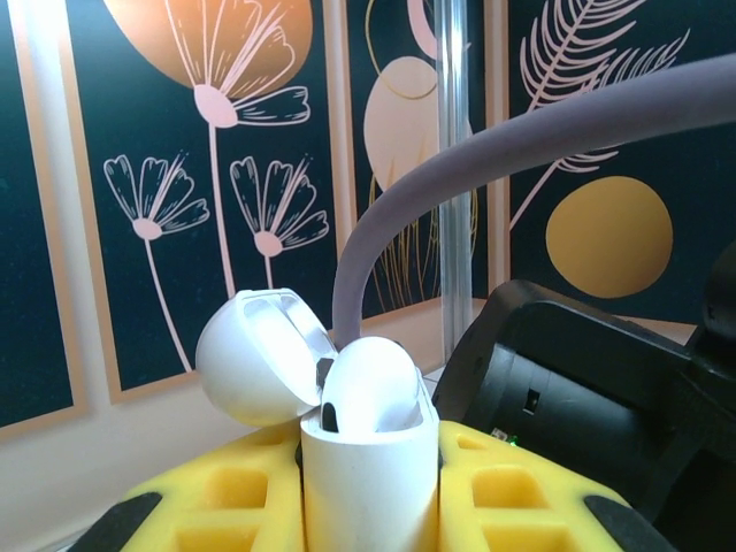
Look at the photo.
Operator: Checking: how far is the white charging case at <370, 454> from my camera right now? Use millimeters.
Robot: Approximately 62 mm
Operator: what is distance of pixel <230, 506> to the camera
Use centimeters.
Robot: Approximately 6.9 cm
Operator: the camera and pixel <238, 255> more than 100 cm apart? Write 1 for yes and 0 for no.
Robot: 0
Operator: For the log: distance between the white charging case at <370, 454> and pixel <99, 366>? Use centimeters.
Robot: Approximately 47.6 cm
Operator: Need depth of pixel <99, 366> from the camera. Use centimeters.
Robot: Approximately 45.1 cm
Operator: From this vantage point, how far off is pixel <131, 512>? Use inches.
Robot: Approximately 2.4 in
